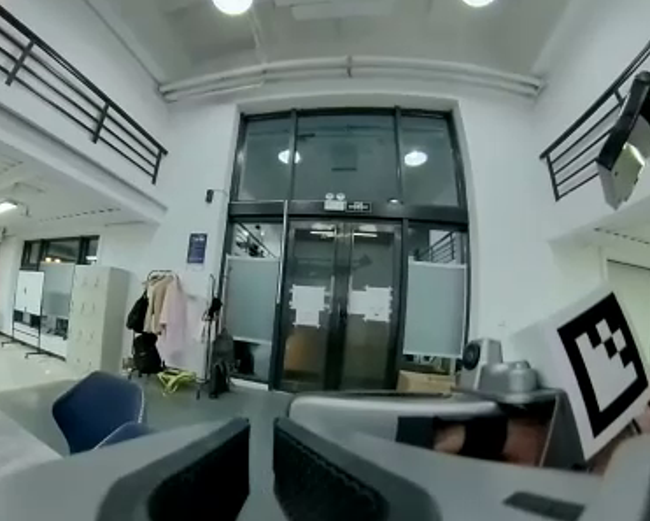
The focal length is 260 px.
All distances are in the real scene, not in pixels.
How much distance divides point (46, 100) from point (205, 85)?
2671 millimetres

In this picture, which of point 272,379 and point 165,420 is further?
point 272,379

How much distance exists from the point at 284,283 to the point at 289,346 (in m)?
0.908

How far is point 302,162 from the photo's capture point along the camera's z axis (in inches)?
166.62

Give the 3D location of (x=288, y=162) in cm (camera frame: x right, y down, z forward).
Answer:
(-55.6, -161.3, 423.5)

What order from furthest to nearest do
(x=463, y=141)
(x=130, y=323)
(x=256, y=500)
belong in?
(x=463, y=141) > (x=130, y=323) > (x=256, y=500)

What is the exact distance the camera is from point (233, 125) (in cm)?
406.7

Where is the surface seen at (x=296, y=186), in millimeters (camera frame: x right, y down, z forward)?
(-414, -1161, 4129)

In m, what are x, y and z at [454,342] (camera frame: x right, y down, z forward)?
(1.843, 1.095, 3.556)

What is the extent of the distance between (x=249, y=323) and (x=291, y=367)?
2.883 ft

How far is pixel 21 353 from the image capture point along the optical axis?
8.949 ft

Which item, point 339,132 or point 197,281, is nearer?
point 197,281

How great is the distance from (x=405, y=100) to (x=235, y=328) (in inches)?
177.51

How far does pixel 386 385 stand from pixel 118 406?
3424mm

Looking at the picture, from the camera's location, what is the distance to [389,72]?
385.6cm

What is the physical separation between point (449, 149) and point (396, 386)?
3723 mm

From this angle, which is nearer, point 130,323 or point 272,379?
point 130,323

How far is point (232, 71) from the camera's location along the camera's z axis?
370.7 centimetres

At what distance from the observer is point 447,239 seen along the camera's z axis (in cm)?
390.1

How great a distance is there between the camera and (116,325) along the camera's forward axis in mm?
3190

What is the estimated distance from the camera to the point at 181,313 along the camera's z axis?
10.338 feet

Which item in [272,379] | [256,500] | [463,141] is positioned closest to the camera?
[256,500]

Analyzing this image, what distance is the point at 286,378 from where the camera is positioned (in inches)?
136.81
